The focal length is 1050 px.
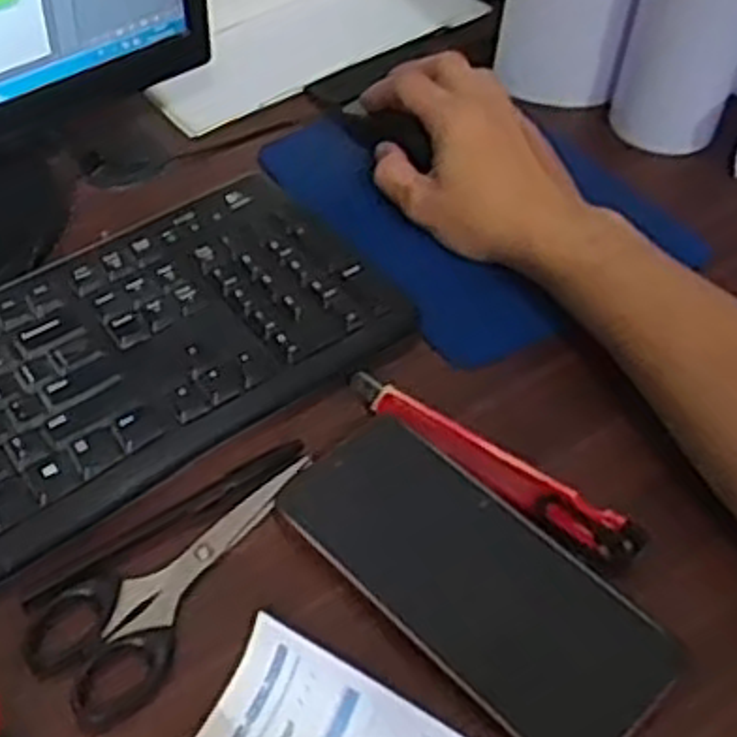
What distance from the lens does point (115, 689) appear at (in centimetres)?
42.7

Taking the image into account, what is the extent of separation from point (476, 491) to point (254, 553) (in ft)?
0.34

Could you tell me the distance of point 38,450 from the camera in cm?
48.0

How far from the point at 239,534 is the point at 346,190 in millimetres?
249

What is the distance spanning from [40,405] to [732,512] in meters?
0.32

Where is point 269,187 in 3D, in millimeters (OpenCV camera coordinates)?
(-61, -111, 637)

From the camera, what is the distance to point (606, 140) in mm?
693

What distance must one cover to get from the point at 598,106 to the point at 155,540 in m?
0.42

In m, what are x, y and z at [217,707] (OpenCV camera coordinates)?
(-0.062, 0.133, 0.432)

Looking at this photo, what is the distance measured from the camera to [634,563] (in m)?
0.49

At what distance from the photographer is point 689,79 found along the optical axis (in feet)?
2.20

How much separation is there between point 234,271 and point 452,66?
7.20 inches

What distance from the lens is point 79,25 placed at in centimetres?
52.6

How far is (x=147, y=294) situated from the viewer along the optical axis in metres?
0.55

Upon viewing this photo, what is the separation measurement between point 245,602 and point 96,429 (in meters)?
0.11

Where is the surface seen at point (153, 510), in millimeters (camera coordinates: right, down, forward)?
(-99, 65, 483)

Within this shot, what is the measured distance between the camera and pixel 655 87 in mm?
685

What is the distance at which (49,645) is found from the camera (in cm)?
44.1
